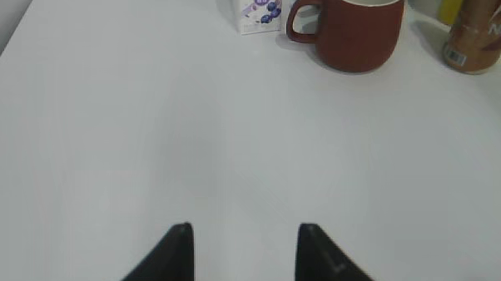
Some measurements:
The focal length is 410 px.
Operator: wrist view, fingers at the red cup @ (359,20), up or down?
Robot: up
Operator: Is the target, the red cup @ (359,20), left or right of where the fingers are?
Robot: right
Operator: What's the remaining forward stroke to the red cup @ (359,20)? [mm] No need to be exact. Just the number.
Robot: 326
